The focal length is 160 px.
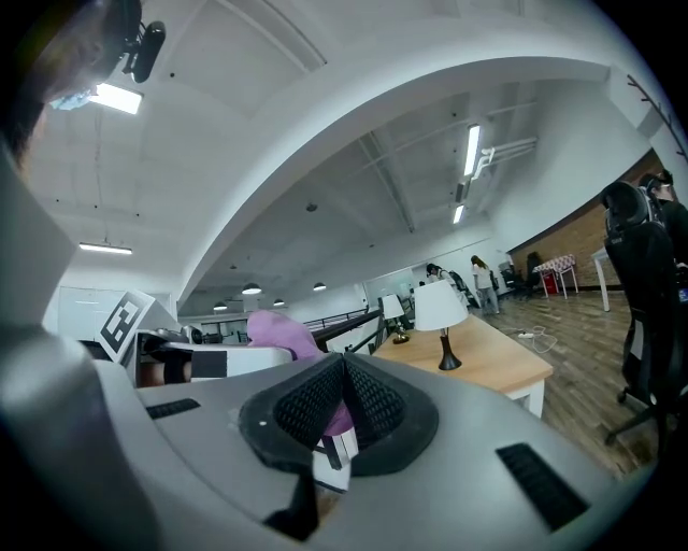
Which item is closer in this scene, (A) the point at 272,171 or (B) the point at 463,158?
(A) the point at 272,171

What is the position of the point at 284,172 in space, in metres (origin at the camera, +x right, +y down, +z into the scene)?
(-0.450, -0.781, 1.097)

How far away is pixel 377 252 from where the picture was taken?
21.931ft

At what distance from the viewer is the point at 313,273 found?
7564 millimetres

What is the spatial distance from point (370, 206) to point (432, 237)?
331.2 cm

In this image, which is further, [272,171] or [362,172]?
[362,172]

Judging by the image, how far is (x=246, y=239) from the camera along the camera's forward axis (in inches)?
167.44

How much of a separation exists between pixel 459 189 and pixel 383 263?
4.01 meters

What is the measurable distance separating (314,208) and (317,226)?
77.20 inches

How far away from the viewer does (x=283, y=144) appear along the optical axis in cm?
107.2

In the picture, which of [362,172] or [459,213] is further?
[459,213]

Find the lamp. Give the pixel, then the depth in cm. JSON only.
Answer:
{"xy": [441, 313], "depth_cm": 52.8}

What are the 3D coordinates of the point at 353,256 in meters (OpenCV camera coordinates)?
(0.452, -0.741, 6.974)

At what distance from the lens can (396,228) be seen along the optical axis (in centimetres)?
600.7

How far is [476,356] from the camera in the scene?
544 mm

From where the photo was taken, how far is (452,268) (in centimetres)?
552.7

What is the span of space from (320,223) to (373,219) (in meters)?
1.70

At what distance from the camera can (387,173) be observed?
3.11 meters

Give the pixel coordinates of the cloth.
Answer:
(281, 328)
